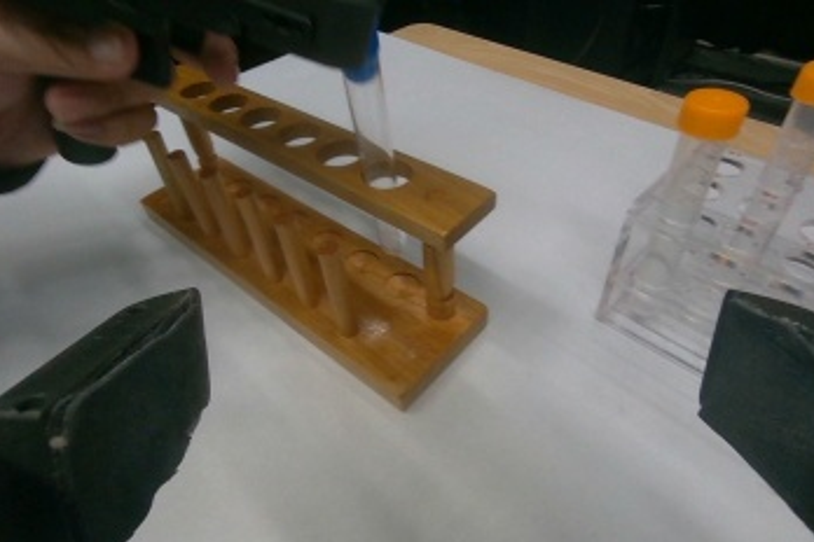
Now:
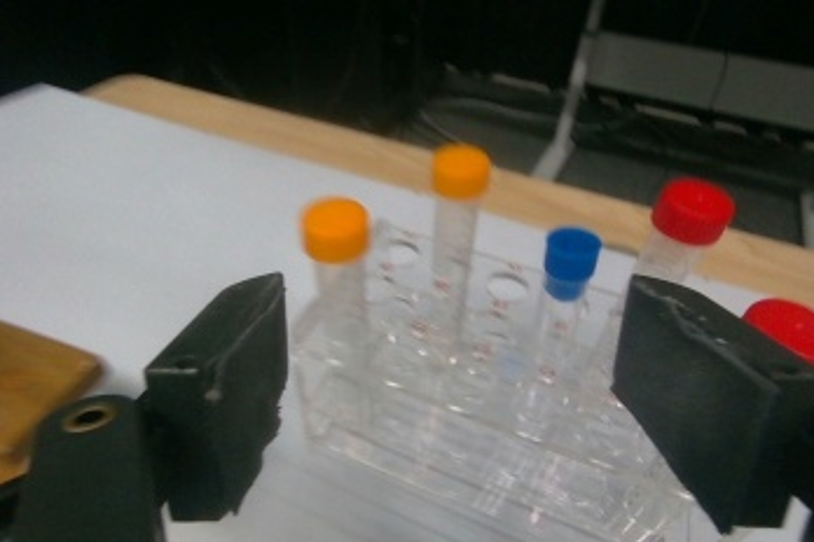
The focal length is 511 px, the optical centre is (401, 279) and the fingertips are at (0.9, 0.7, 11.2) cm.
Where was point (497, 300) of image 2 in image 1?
out of view
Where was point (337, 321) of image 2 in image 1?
[675, 199]
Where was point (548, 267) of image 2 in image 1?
out of view
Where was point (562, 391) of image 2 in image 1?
out of view
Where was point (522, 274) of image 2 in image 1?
out of view
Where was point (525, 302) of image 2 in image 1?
out of view
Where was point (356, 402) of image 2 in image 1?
[660, 285]
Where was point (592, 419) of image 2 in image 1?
out of view
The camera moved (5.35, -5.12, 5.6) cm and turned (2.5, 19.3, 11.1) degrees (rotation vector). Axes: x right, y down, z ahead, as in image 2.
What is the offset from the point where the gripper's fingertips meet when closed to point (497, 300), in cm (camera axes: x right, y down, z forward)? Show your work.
Same point in image 1: out of view, so can't triangulate
Depth by eye ≈ 20.3 cm
Right of the camera = (x - centre x) × depth / focal length = (497 - 401) × 20.3 / 511 = 3.8 cm
Down from the camera = (y - centre y) × depth / focal length = (300 - 279) × 20.3 / 511 = 0.8 cm
From the fingertips = (right, down, depth) - fingertips = (3.8, 0.8, 20.3) - (0.9, 0.7, 11.2) = (2.9, 0.1, 9.1) cm
Is that point where the fingertips would close? no
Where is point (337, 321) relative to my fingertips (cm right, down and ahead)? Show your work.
Same point in image 1: (675, 199)
Lens distortion: small
Without the rotation = (675, 199) rotated by (-2.5, -19.3, -11.1) degrees = (465, 199)
Disparity in x = 465 - 337 = 128 px
Pixels from centre = 465 - 401 = 64 px
Depth = (focal length × move right - pixels from centre × move ahead) / disparity = (511 × 5.35 - 64 × 5.6) / 128 = (2733.85 - 358.4) / 128 = 2375.45 / 128 = 18.6 cm
Right of the camera = (x - centre x) × depth / focal length = (337 - 401) × 18.6 / 511 = -2.3 cm
Down from the camera = (y - centre y) × depth / focal length = (321 - 279) × 18.6 / 511 = 1.5 cm
From the fingertips = (right, down, depth) - fingertips = (-2.3, 1.5, 18.6) - (0.9, 0.7, 11.2) = (-3.2, 0.8, 7.4) cm
Is that point where the fingertips would close? no
